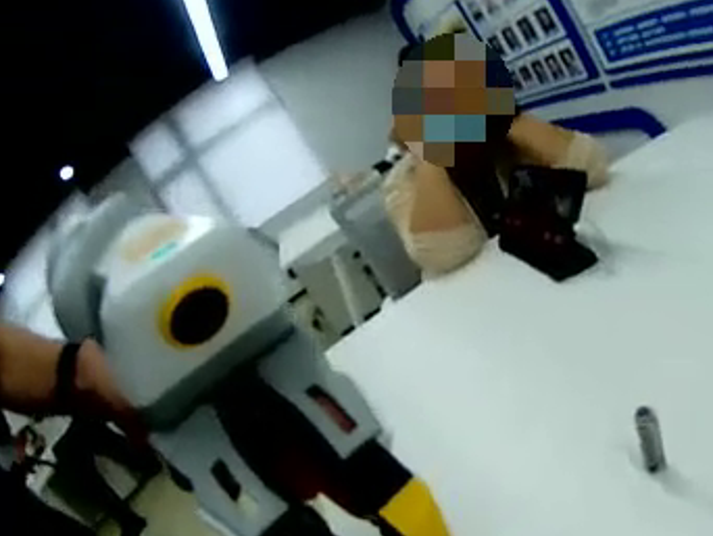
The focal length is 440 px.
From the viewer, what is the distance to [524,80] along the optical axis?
10.344 feet

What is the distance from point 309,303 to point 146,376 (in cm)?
404.1

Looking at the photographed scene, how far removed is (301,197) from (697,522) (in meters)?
4.482

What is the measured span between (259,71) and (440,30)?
6.104 ft

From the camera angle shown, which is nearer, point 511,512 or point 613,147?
point 511,512

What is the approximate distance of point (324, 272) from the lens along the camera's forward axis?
268.8 cm

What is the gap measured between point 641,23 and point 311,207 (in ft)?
11.108

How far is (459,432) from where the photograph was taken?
383 millimetres

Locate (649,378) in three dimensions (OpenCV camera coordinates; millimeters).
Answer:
(242, 84, 297)

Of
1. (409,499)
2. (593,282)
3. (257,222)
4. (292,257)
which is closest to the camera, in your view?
(409,499)

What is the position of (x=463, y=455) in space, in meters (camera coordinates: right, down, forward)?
(0.093, 0.166, 0.354)

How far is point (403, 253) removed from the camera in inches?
51.49

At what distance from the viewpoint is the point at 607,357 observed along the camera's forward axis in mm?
351

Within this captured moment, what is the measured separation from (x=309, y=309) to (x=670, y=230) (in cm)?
366.3

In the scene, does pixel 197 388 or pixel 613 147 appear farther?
pixel 613 147

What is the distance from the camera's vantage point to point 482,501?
0.966ft

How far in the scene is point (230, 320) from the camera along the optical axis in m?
0.150

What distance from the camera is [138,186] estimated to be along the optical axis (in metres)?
4.213

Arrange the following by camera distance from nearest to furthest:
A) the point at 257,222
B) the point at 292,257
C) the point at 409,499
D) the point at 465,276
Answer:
the point at 409,499
the point at 465,276
the point at 292,257
the point at 257,222

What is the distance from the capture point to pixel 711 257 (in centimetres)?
37.4

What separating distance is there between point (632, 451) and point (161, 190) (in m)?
4.708

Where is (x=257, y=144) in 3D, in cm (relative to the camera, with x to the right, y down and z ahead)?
(-104.4, -129.3, 436.8)

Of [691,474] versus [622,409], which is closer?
[691,474]
